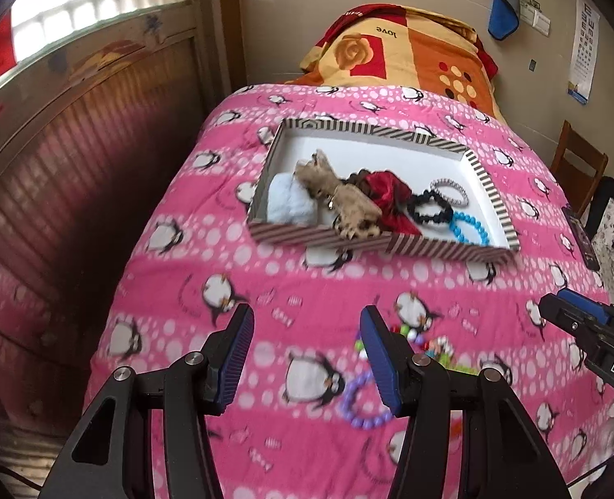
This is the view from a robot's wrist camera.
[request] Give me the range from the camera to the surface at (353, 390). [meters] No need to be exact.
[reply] Roughly 0.18 meters from the viewpoint.
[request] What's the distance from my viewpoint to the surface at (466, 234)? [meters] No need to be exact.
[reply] Close to 0.28 meters.
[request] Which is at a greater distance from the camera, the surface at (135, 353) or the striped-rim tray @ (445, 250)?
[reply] That's the striped-rim tray @ (445, 250).
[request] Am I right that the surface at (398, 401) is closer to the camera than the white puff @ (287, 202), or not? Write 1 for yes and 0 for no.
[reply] 1
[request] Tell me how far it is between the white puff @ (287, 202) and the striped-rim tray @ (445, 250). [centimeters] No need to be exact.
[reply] About 18 centimeters.
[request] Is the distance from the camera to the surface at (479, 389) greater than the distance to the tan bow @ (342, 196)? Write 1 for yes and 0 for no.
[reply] 0
